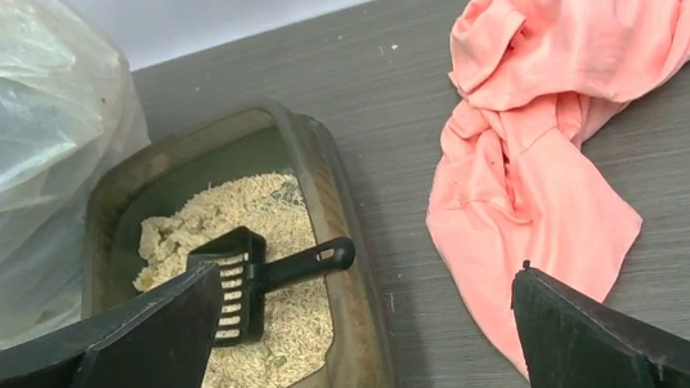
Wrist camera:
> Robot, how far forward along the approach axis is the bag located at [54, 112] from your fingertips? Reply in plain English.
The along-axis distance from the fingertips to the bag located at [54, 112] works out to 21.1 centimeters.
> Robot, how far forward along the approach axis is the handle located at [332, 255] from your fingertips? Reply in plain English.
The along-axis distance from the fingertips to the handle located at [332, 255] works out to 11.5 centimeters.
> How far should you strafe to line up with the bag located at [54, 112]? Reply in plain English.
The left-right offset of the bag located at [54, 112] with respect to the end effector is 23.1 centimeters to the left.
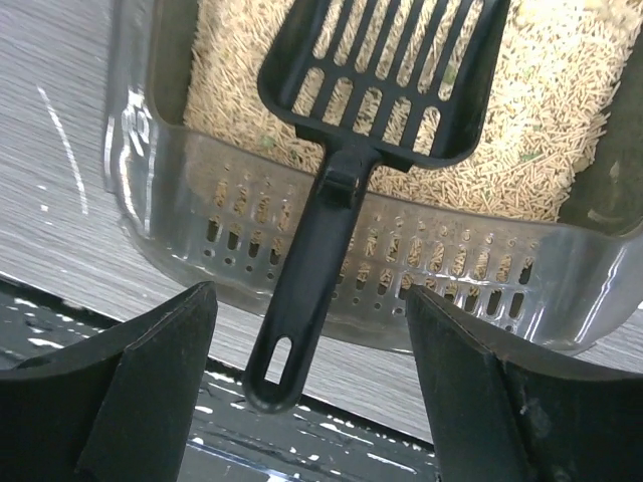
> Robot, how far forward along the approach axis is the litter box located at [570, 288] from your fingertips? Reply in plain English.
The along-axis distance from the fingertips to the litter box located at [570, 288] works out to 1.1 centimeters.
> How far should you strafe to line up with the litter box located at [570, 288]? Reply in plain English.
The left-right offset of the litter box located at [570, 288] with respect to the end effector is 11.1 centimeters to the right.
